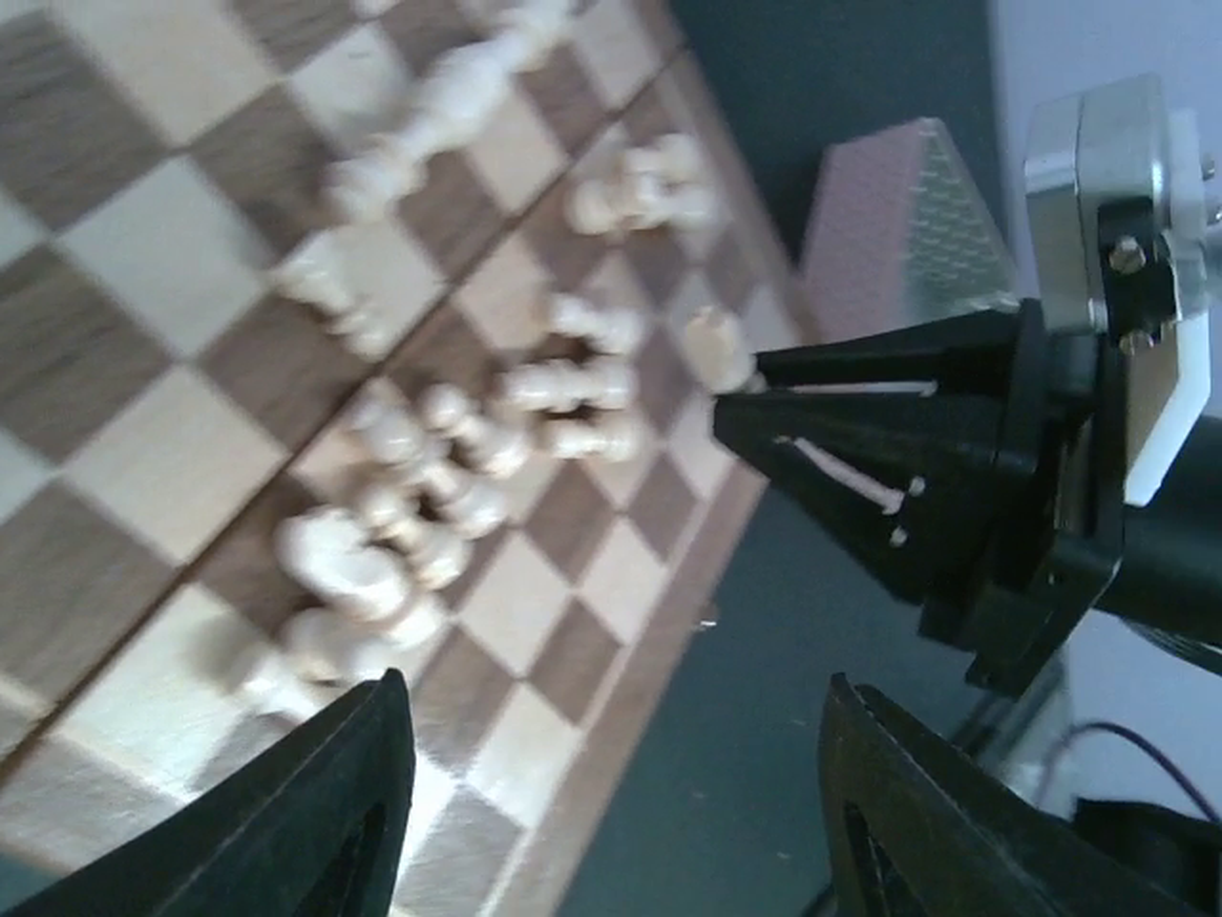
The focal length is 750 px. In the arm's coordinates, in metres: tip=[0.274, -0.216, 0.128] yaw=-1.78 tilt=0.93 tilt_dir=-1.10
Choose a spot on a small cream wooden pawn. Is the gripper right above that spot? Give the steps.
Small cream wooden pawn: pixel (493, 447)
Where the gripper would land: (320, 642)
Gap right in the image ≈ 0.043 m
Gap up in the image ≈ 0.044 m
Image right, in the arm's axes = (cos(yaw), sin(yaw)) = (cos(-1.78), sin(-1.78)) = (-0.208, -0.978)
Image up, in the arm's axes = (-sin(yaw), cos(yaw)) = (0.978, -0.208)
Move = gap right × image right + gap up × image up = 0.043 × (-0.208, -0.978) + 0.044 × (0.978, -0.208) = (0.034, -0.051) m
New position = tip + move = (0.274, -0.216) + (0.034, -0.051) = (0.308, -0.267) m
Length of the move = √(0.034² + (-0.051)²) = 0.061 m
Lined up (within 0.02 m)? 0.061 ≥ 0.02, so no
